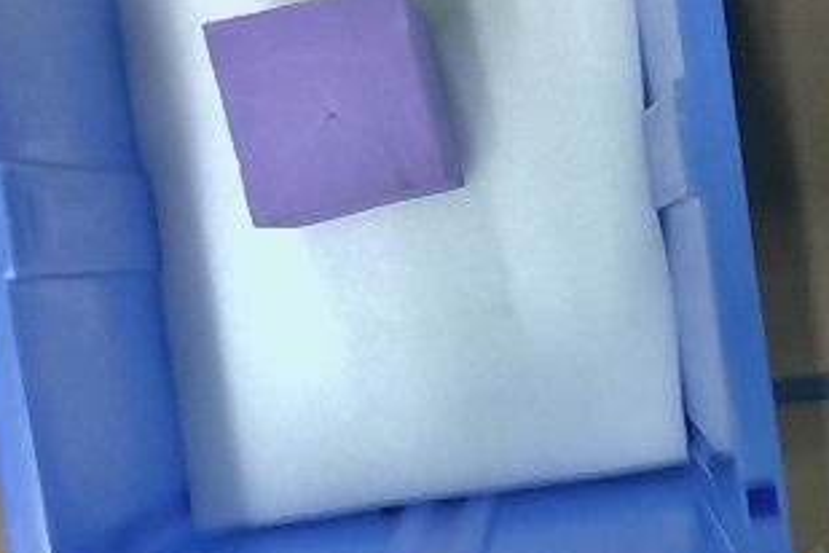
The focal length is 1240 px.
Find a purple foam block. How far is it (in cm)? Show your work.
Pixel: (328, 81)
Endpoints: (309, 4), (360, 210)
Span in pixels = sqrt((360 - 309)^2 + (210 - 4)^2) = 212 px
True span ≈ 6.1 cm
Depth = focal length * true span / span in pixels = 1240 * 6.1 / 212 = 35.7 cm
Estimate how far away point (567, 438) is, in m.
0.422
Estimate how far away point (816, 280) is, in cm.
46.1
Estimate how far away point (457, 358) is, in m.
0.419
